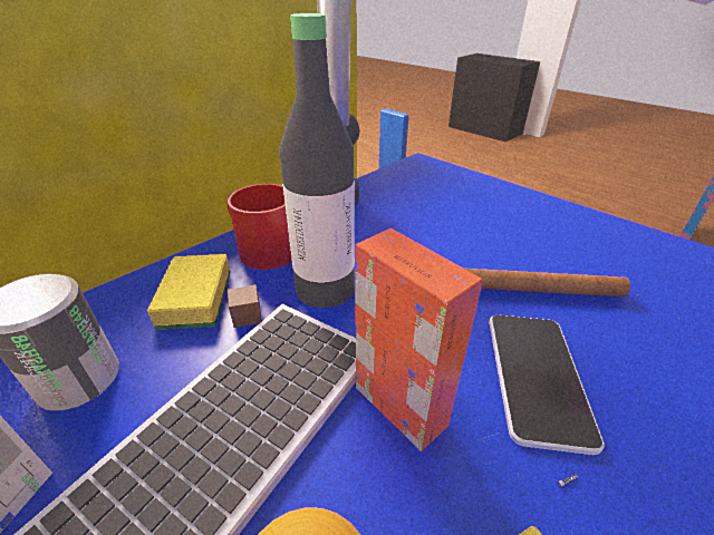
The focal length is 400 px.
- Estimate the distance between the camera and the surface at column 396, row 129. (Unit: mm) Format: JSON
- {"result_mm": 1644}
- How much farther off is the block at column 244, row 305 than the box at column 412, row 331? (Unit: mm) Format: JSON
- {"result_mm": 165}
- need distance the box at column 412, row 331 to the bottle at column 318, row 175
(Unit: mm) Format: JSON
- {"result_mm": 187}
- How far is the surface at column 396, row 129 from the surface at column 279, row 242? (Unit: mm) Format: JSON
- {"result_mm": 1259}
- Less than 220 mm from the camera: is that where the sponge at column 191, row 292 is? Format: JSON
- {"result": false}
